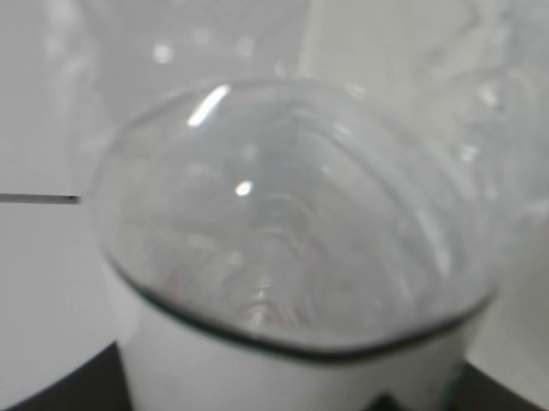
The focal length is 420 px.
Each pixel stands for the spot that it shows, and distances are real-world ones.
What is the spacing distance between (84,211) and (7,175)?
0.065 metres

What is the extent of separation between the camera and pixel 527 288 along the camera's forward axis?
8.59 inches

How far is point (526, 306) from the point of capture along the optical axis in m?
0.218

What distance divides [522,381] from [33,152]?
0.374 metres

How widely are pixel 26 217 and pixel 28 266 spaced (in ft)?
0.143

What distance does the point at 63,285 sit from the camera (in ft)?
1.215

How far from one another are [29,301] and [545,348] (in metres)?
0.376

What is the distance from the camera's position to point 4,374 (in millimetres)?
344

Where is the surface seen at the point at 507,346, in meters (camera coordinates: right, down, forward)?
(0.125, 0.083, 0.228)

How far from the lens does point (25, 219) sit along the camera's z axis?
14.17 inches

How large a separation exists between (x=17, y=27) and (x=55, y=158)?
0.338ft

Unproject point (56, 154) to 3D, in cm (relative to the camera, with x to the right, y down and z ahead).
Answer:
(-18.0, -3.1, 35.2)

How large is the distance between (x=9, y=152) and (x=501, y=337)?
376 mm

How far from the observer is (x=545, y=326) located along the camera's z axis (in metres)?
0.207

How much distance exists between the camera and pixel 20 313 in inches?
14.14

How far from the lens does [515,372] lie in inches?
8.74

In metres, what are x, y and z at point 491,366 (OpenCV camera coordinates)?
(0.122, 0.098, 0.238)

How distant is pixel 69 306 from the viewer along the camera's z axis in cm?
36.5
